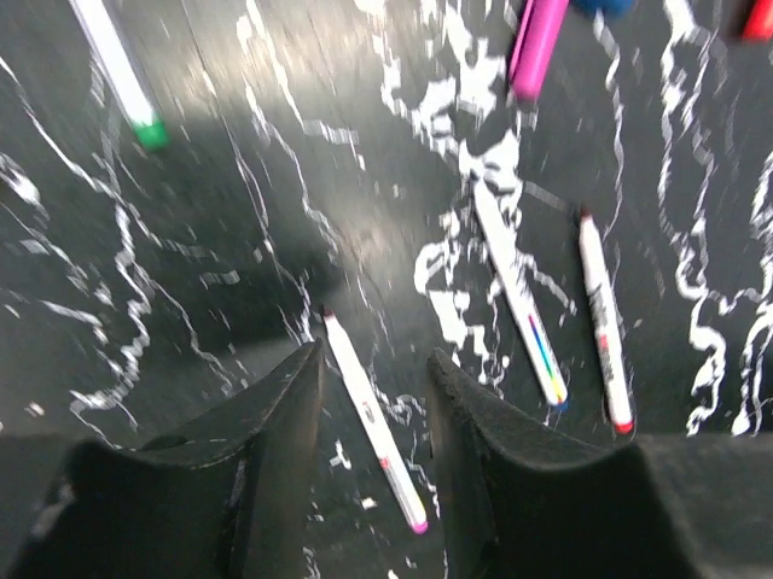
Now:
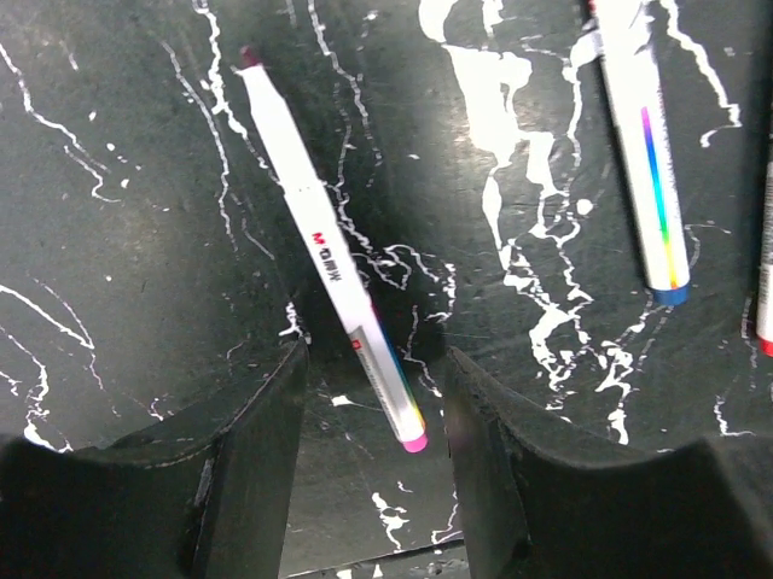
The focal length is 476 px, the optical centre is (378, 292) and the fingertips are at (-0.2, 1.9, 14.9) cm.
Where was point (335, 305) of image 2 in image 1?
[370, 439]
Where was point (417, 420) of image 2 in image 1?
[422, 508]
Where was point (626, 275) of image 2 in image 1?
[533, 396]
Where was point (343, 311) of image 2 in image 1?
[376, 445]
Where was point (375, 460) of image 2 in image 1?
[391, 546]
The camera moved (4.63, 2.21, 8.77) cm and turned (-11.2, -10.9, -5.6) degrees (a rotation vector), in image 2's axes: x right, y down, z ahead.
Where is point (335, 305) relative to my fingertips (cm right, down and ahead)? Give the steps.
Same point in image 1: (370, 439)
Lens distortion: small
Corrected for the turn = (370, 439) rotated by (11.2, 10.9, 5.6) degrees = (450, 346)
Disparity in x = 450 - 335 = 115 px
Pixels from centre = 450 - 378 = 72 px
Depth = (focal length * move right - pixels from centre * move ahead) / disparity = (476 * 4.63 - 72 * 8.77) / 115 = (2203.88 - 631.44) / 115 = 1572.44 / 115 = 13.7 cm
Right of the camera = (x - centre x) * depth / focal length = (335 - 378) * 13.7 / 476 = -1.2 cm
Down from the camera = (y - centre y) * depth / focal length = (305 - 292) * 13.7 / 476 = 0.4 cm
Offset = (right, down, depth) - fingertips = (-1.2, 0.4, 13.7) - (-0.2, 1.9, 14.9) = (-1.0, -1.5, -1.2) cm
Between the fingers? no
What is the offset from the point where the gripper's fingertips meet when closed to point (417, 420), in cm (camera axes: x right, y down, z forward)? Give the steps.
Same point in image 1: (422, 508)
Lens distortion: small
Corrected for the turn = (422, 508) rotated by (11.2, 10.9, 5.6) degrees = (494, 416)
Disparity in x = 494 - 417 = 77 px
Pixels from centre = 494 - 378 = 116 px
Depth = (focal length * move right - pixels from centre * move ahead) / disparity = (476 * 4.63 - 116 * 8.77) / 77 = (2203.88 - 1017.32) / 77 = 1186.56 / 77 = 15.4 cm
Right of the camera = (x - centre x) * depth / focal length = (417 - 378) * 15.4 / 476 = 1.3 cm
Down from the camera = (y - centre y) * depth / focal length = (420 - 292) * 15.4 / 476 = 4.1 cm
Offset = (right, down, depth) - fingertips = (1.3, 4.1, 15.4) - (-0.2, 1.9, 14.9) = (1.5, 2.2, 0.5) cm
Between the fingers? maybe
